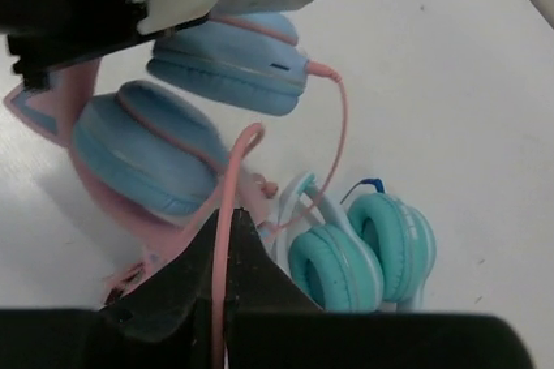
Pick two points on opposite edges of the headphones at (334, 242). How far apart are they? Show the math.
Real size ~ 12.8 cm
Endpoints: (276, 237), (434, 253)
Size in the image = sqrt((434 - 276)**2 + (253 - 237)**2) = 159 px
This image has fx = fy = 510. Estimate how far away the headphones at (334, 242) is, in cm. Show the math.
Depth = focal length * real size / size in the image = 510 * 12.8 / 159 = 41.1 cm
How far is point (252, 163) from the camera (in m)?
0.459
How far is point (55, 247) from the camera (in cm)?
39.4
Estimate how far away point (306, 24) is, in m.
0.516
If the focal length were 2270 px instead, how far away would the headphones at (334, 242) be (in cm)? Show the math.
Depth = focal length * real size / size in the image = 2270 * 12.8 / 159 = 182.7 cm
